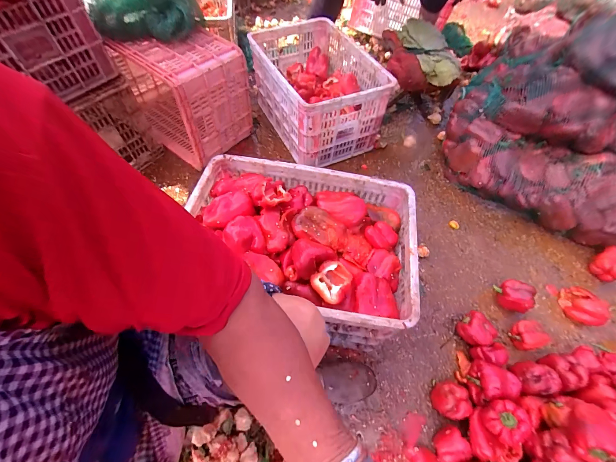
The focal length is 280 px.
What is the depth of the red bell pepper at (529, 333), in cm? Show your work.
Edge pixels: (508, 335), (549, 336)
Real span ≈ 11.2 cm
Apparent span = √((549 − 508)² + (336 − 335)²) = 41 px
Depth = focal length × real span / apparent span = 280 × 11.2 / 41 = 76.5 cm
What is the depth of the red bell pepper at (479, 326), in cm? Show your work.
Edge pixels: (466, 314), (491, 344)
Real span ≈ 10.8 cm
Apparent span = √((491 − 466)² + (344 − 314)²) = 39 px
Depth = focal length × real span / apparent span = 280 × 10.8 / 39 = 77.5 cm
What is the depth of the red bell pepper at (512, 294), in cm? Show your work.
Edge pixels: (495, 295), (535, 295)
Real span ≈ 11.7 cm
Apparent span = 535 − 495 = 40 px
Depth = focal length × real span / apparent span = 280 × 11.7 / 40 = 81.9 cm
